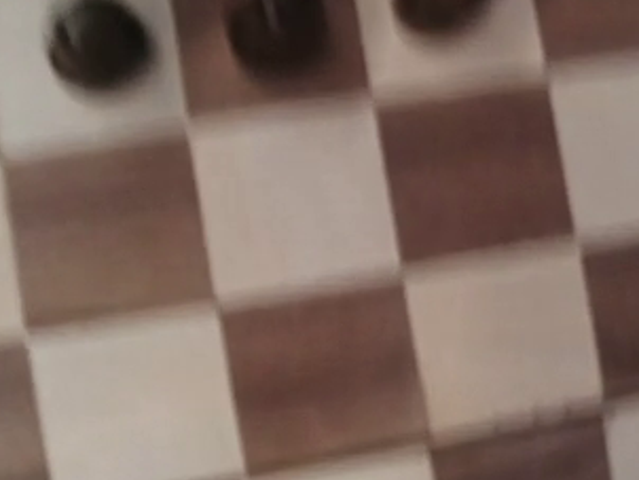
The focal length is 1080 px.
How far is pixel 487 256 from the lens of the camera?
0.583 feet

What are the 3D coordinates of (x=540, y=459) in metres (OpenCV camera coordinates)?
(0.037, 0.037, 0.178)

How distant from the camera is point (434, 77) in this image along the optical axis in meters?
0.177

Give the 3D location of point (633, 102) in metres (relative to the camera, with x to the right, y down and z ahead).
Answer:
(0.054, -0.023, 0.181)

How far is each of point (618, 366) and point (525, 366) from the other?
0.66 inches

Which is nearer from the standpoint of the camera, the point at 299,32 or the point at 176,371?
the point at 299,32

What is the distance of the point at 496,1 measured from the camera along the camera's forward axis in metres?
0.179

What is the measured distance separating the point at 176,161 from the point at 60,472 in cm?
5.3

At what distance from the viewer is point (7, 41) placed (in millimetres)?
169

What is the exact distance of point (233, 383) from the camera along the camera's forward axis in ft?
0.566

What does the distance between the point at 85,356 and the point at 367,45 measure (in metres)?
0.068

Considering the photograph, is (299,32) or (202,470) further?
(202,470)

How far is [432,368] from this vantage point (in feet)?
0.579

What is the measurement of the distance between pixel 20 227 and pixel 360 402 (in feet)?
0.201

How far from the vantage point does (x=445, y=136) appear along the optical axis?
6.98 inches

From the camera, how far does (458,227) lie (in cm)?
17.7

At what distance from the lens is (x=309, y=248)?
174 millimetres

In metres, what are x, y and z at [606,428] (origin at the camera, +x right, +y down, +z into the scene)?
(0.049, 0.032, 0.180)

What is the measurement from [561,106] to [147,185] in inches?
2.78

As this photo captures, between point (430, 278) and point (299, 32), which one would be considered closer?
point (299, 32)

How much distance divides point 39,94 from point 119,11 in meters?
0.029
